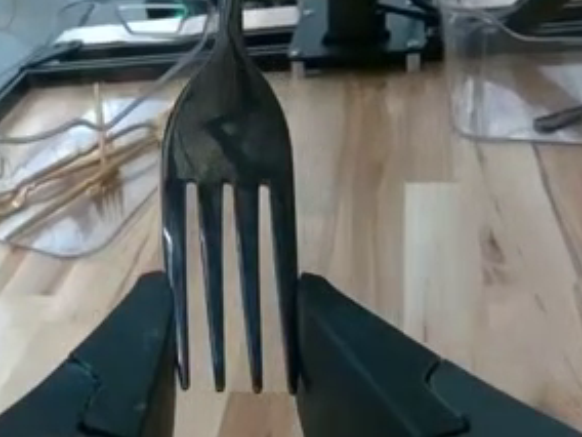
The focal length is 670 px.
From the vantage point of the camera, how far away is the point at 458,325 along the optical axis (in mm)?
386

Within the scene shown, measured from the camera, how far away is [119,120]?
0.588 meters

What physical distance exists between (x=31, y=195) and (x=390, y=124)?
304 millimetres

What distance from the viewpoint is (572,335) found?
0.374m

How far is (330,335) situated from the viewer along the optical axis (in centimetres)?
8.6

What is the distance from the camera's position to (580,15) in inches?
24.22

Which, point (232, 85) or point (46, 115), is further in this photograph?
point (46, 115)

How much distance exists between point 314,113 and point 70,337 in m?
0.302

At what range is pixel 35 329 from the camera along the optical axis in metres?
0.409

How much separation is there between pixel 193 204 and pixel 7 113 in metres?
0.632

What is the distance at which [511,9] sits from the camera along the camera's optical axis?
0.611 m

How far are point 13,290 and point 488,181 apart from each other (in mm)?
341

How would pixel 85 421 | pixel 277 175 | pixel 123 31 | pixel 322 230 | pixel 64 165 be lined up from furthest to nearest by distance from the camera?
pixel 123 31 > pixel 64 165 > pixel 322 230 > pixel 277 175 > pixel 85 421

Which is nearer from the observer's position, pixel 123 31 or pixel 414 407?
pixel 414 407

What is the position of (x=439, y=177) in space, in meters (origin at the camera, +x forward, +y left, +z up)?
(0.502, -0.104, 0.030)

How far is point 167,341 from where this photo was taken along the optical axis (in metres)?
0.080

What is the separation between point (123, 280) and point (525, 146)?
0.310 metres

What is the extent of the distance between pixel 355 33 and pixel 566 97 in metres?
0.199

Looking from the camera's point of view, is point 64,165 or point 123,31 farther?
point 123,31

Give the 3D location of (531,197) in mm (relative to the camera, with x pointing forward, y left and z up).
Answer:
(471, -156, 14)

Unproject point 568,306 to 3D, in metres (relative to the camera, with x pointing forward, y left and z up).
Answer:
(0.390, -0.147, -0.047)

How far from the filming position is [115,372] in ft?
0.228

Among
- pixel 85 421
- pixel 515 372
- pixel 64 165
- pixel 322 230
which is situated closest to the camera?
pixel 85 421
